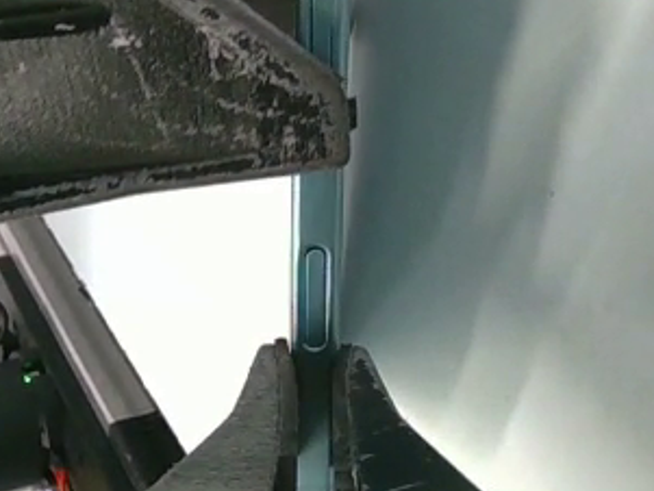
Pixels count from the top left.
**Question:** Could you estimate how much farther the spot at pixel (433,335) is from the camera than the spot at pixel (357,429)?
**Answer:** 7.7 centimeters

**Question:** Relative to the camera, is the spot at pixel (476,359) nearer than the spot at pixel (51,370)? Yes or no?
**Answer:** yes

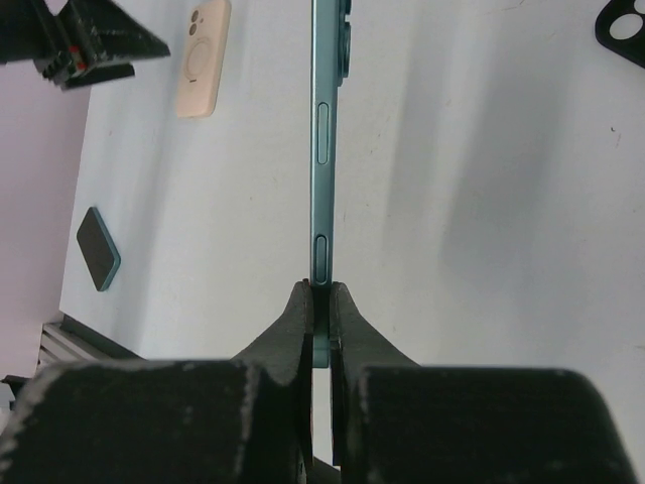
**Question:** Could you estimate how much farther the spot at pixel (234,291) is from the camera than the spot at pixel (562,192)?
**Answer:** 18.4 centimeters

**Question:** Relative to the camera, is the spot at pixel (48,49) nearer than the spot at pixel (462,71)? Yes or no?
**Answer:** no

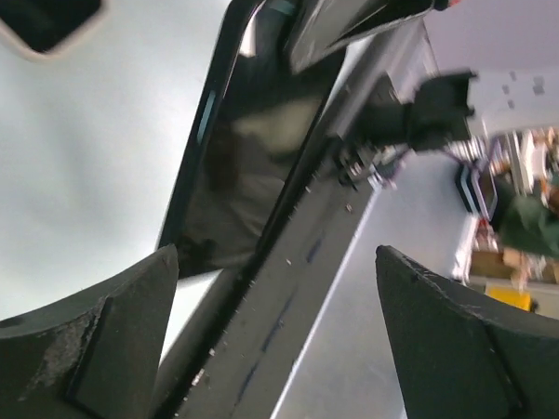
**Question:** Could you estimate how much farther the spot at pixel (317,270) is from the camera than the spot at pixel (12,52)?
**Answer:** 22.5 centimeters

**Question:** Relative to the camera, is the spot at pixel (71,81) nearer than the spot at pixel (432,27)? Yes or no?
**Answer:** yes

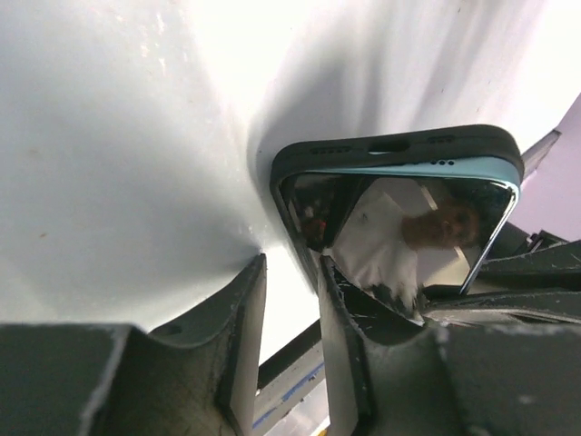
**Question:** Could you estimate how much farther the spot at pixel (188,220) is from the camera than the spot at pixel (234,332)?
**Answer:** 2.9 centimeters

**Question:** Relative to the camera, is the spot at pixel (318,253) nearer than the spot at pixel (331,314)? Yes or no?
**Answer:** no

